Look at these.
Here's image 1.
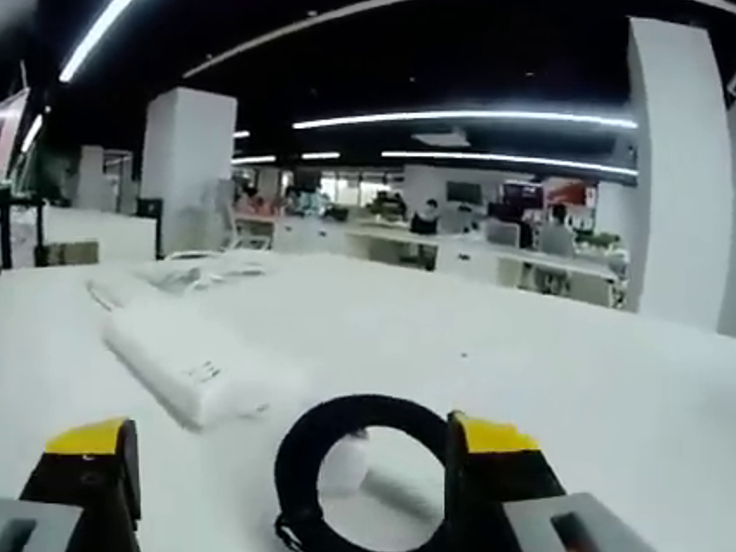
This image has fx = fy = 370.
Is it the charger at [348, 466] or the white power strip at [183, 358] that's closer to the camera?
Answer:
charger
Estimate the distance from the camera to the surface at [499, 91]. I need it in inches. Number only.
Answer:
153.0
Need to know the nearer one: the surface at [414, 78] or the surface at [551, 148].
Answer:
surface at [414, 78]
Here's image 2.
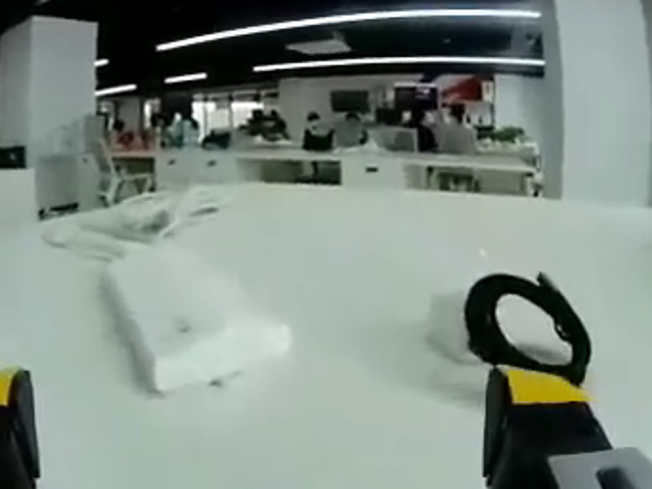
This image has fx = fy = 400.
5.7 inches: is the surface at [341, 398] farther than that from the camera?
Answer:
Yes
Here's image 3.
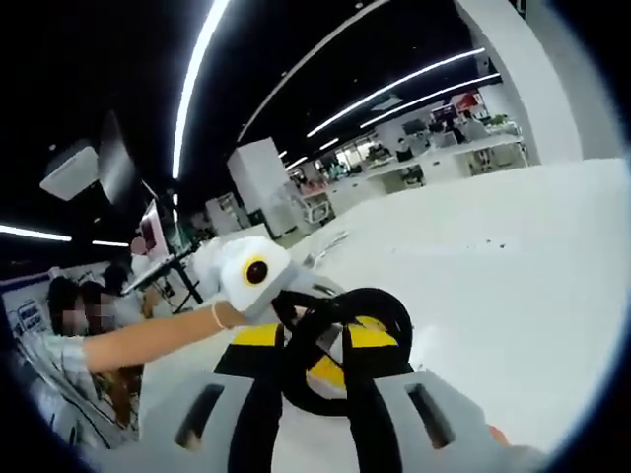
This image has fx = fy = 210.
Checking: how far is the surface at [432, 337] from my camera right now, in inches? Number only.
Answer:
7.4
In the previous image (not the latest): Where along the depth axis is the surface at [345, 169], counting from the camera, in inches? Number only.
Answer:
97.7
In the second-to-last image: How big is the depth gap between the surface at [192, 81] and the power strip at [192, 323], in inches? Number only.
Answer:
171.9
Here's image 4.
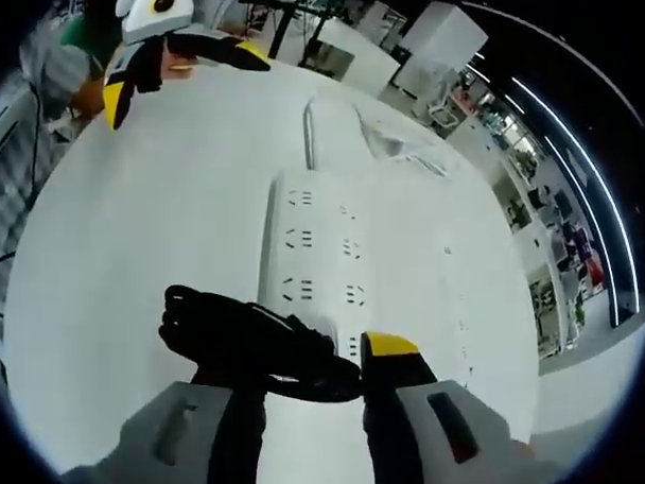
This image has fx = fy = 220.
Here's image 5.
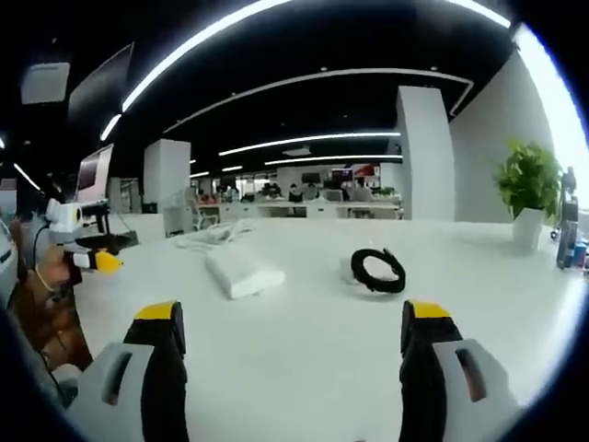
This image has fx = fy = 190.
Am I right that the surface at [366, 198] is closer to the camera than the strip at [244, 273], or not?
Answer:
No
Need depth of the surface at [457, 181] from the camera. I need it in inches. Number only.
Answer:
92.9
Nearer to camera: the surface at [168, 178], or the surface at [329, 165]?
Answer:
surface at [168, 178]
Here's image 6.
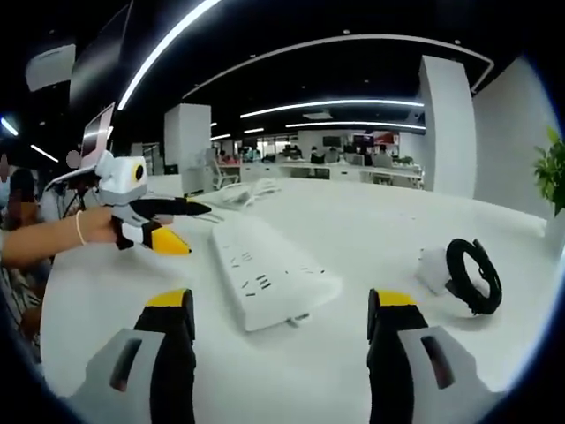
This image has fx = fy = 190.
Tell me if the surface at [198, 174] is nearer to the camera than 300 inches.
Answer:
Yes
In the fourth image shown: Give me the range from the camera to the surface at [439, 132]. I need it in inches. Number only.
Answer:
99.2
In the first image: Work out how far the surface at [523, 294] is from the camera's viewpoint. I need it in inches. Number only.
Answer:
33.7
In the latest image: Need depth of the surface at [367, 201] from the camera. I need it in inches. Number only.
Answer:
20.9
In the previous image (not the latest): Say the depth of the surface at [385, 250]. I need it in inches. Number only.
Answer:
12.4
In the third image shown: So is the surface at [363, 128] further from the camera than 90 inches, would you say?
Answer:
Yes
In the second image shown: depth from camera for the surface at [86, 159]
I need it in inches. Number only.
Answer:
132.1
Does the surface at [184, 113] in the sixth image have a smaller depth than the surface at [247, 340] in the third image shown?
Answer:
No
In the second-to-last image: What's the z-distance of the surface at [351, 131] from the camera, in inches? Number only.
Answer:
172.5
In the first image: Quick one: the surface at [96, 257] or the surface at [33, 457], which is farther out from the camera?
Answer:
surface at [96, 257]
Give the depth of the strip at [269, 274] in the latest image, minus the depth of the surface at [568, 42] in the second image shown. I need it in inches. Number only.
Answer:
-75.0
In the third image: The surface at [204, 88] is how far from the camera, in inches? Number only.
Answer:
81.4
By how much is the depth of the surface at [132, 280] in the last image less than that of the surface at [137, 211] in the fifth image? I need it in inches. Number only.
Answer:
151.3
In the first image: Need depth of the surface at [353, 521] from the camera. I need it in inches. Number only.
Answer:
6.3
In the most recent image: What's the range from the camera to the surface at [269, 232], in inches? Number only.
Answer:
10.2
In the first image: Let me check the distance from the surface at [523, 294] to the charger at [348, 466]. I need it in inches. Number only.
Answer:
31.3
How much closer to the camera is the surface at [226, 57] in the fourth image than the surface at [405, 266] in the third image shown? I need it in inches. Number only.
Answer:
7.5
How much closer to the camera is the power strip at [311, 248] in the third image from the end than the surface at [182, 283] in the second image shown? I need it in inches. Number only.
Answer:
4.9
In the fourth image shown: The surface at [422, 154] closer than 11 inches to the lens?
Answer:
No
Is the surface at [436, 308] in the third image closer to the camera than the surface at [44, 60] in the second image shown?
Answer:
Yes
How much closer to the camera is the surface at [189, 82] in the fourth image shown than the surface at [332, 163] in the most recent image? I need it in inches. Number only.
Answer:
104.3
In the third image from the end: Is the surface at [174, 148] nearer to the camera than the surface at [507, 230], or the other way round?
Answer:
surface at [174, 148]
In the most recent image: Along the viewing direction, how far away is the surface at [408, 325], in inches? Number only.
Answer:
2.5
